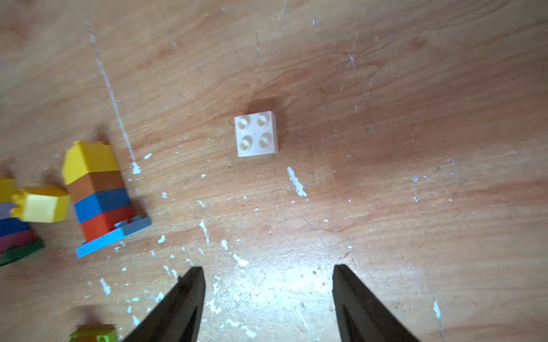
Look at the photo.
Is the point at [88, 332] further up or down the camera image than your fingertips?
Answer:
In the camera image, the point at [88, 332] appears further down.
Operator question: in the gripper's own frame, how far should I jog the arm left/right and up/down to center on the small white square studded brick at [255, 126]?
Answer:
To center the small white square studded brick at [255, 126] on the tool axis, the gripper moves 0.4 inches left and 1.8 inches up.
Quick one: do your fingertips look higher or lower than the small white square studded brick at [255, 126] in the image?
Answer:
In the image, the fingertips appear lower than the small white square studded brick at [255, 126].
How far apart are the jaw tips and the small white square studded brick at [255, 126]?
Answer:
Distance from the claw tips to the small white square studded brick at [255, 126] is estimated at 4.1 inches.
